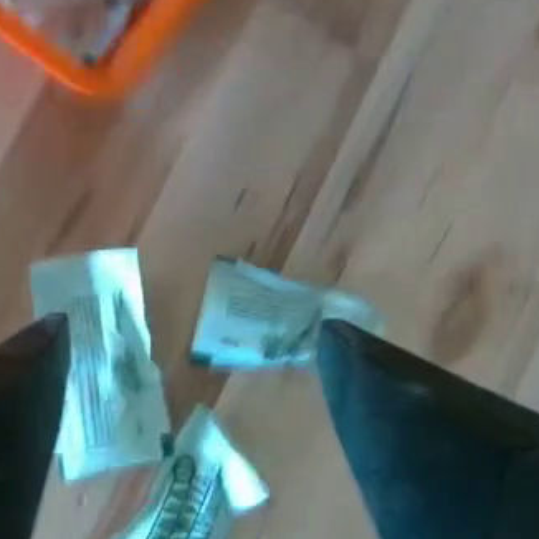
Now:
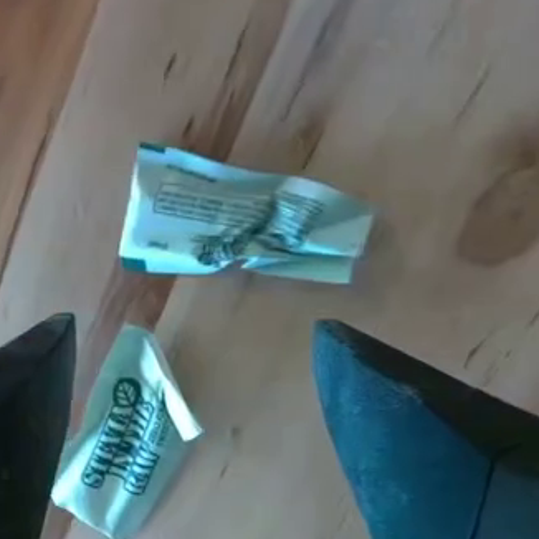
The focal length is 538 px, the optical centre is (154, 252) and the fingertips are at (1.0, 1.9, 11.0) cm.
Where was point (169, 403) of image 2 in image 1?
[225, 477]
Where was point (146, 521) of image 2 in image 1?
out of view
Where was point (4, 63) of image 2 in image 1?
[93, 176]
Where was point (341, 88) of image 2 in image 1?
[361, 230]
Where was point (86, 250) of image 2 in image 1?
[161, 345]
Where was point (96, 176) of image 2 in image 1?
[174, 281]
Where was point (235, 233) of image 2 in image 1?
[292, 334]
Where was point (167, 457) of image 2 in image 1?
[219, 528]
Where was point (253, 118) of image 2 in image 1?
[299, 246]
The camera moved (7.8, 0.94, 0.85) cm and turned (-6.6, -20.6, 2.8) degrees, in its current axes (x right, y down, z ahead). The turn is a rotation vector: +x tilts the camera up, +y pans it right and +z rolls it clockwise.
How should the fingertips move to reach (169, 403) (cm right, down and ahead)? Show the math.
In image 1: (225, 477)
Lens distortion: small
Without the rotation = (225, 477) rotated by (6.6, 20.6, -2.8) degrees = (444, 421)
Shift in x = 444 − 169 = 275 px
Pixels from centre = 444 − 154 = 290 px
Depth = (focal length × move right − pixels from centre × move ahead) / shift = (538 × 7.8 − 290 × 0.85) / 275 = (4196.4 − 246.5) / 275 = 3949.9 / 275 = 14.4 cm
Right of the camera = (x − centre x) × depth / focal length = (169 − 154) × 14.4 / 538 = 0.4 cm
Down from the camera = (y − centre y) × depth / focal length = (403 − 252) × 14.4 / 538 = 4.0 cm
From the fingertips = (right, down, depth) − fingertips = (0.4, 4.0, 14.4) − (1.0, 1.9, 11.0) = (-0.6, 2.1, 3.4) cm
Would closing now pinch that exact spot? no
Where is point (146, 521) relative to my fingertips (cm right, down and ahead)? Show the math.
In image 1: out of view, so can't triangulate
Estimated depth ≈ 15.3 cm
Right of the camera = (x − centre x) × depth / focal length = (146 − 154) × 15.3 / 538 = -0.2 cm
Down from the camera = (y − centre y) × depth / focal length = (521 − 252) × 15.3 / 538 = 7.6 cm
From the fingertips = (right, down, depth) − fingertips = (-0.2, 7.6, 15.3) − (1.0, 1.9, 11.0) = (-1.2, 5.7, 4.3) cm
Would closing now pinch that exact spot? no
